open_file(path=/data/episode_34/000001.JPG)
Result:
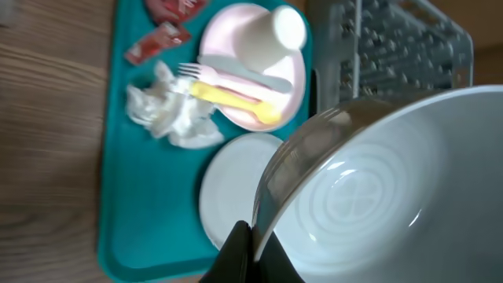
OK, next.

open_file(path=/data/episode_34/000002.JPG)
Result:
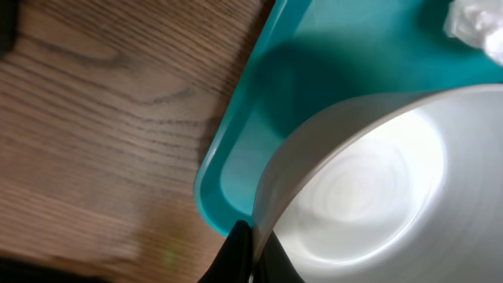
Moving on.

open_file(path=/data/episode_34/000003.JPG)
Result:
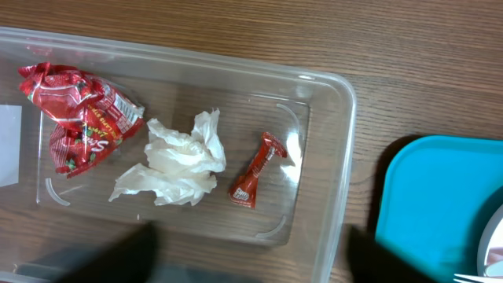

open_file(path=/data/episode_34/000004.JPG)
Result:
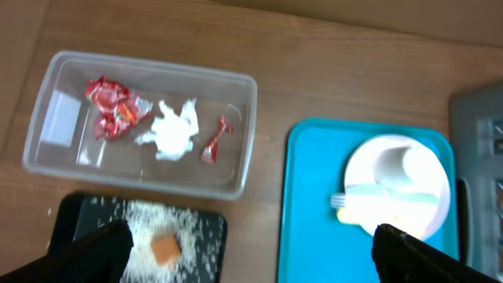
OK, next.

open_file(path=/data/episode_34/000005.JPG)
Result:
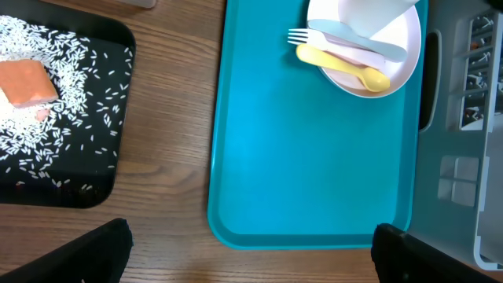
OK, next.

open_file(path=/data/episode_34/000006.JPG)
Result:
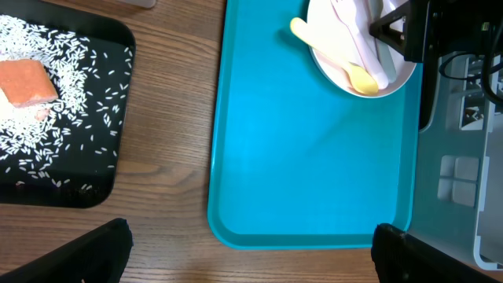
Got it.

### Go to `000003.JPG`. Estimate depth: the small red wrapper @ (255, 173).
256 mm

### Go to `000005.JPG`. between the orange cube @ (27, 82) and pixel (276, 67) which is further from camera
Pixel (276, 67)

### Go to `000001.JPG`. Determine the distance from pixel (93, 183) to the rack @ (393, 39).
657 mm

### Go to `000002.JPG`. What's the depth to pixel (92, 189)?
174 mm

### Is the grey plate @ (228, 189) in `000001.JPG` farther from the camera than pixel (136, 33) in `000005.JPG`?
Yep

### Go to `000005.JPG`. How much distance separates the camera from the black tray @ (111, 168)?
282 mm

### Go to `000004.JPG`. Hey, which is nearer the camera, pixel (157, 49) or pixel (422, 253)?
Pixel (422, 253)

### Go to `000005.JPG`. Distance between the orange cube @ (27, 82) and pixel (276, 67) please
267 mm

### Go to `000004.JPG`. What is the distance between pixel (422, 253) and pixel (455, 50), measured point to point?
616 mm

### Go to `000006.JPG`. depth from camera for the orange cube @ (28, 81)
241 mm

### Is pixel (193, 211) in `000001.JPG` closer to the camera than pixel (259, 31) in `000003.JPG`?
Nope

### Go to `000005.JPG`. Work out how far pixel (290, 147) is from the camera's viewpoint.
341 mm

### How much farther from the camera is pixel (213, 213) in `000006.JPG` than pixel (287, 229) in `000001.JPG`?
193 mm

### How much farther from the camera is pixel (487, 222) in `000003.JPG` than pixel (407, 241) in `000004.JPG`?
187 mm

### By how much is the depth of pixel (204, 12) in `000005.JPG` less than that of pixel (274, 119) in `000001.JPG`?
91 mm

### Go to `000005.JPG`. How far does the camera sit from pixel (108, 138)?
281 mm

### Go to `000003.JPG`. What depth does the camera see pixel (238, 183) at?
265 mm

